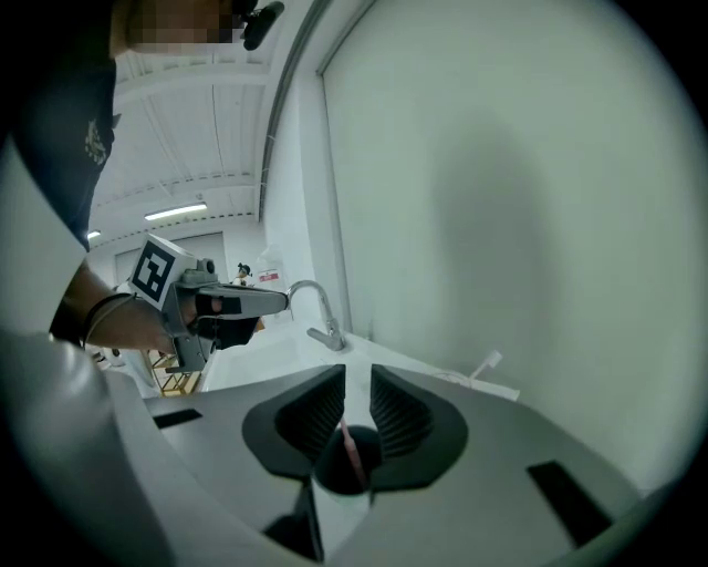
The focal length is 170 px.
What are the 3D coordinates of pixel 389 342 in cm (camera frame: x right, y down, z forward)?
(13.5, 24.2, 63.1)

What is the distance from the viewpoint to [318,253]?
79.0 cm

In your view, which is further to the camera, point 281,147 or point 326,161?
point 281,147

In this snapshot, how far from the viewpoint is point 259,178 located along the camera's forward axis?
7.045ft

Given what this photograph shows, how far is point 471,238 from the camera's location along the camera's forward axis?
1.084ft

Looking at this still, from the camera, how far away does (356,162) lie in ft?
2.051

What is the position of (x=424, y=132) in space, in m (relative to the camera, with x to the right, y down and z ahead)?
(0.191, -0.417, 0.355)

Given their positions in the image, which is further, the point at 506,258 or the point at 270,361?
the point at 270,361

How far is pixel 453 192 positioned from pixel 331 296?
0.670m

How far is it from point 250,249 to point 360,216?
413.6 cm

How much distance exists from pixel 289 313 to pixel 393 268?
1383 mm

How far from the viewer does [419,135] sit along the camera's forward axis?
370 mm

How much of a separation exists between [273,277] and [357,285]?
115.9 cm

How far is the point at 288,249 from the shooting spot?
49.36 inches

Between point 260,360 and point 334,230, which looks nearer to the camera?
point 260,360

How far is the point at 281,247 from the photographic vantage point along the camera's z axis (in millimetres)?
1515

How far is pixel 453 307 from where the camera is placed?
15.61 inches

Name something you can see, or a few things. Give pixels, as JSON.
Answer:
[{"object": "white brush-like stick", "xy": [483, 364]}, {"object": "cup", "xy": [356, 471]}]
